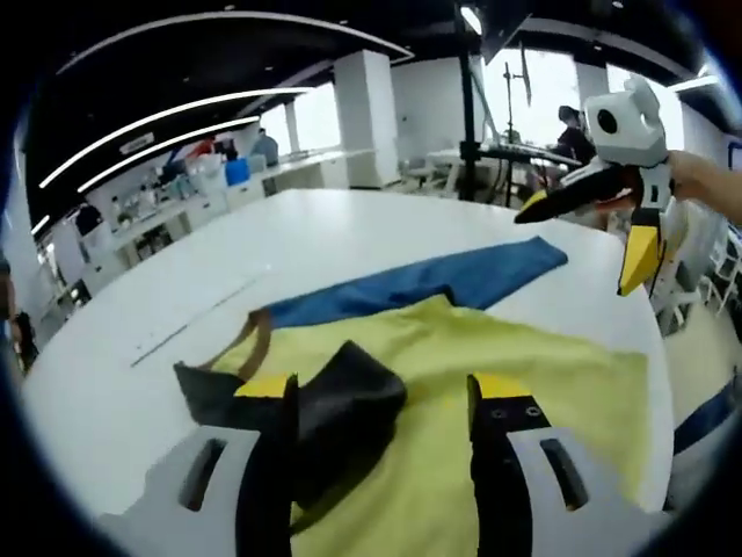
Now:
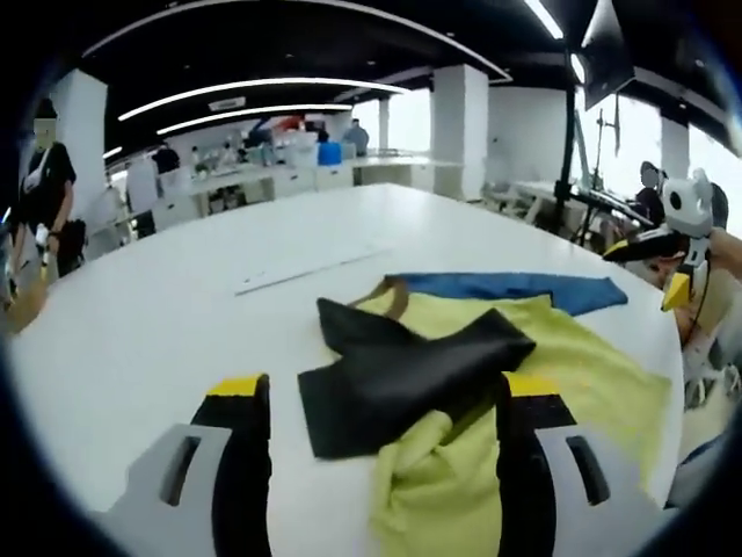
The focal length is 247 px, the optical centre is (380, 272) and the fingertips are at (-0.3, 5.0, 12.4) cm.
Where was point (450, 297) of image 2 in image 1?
[319, 324]
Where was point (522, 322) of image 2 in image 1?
[414, 336]
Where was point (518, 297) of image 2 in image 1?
[403, 305]
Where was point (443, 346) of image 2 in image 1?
[300, 400]
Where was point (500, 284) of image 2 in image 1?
[381, 290]
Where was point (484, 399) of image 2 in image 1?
[345, 469]
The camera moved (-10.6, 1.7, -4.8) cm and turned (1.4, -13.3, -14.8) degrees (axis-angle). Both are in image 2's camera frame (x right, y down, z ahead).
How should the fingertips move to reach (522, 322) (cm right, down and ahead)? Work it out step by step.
Match in image 1: (414, 336)
Lens distortion: too large to triangulate
Estimated depth ≈ 25.5 cm
Right of the camera ≈ 16.9 cm
Down from the camera ≈ 5.9 cm
Offset = (right, down, depth) - fingertips = (16.9, 5.9, 25.5) - (-0.3, 5.0, 12.4) = (17.2, 0.9, 13.1) cm
Between the fingers? no
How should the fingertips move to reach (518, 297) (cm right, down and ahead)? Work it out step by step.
Match in image 1: (403, 305)
Lens distortion: too large to triangulate
Estimated depth ≈ 28.0 cm
Right of the camera ≈ 17.7 cm
Down from the camera ≈ 3.2 cm
Offset = (right, down, depth) - fingertips = (17.7, 3.2, 28.0) - (-0.3, 5.0, 12.4) = (18.0, -1.8, 15.6) cm
Between the fingers? no
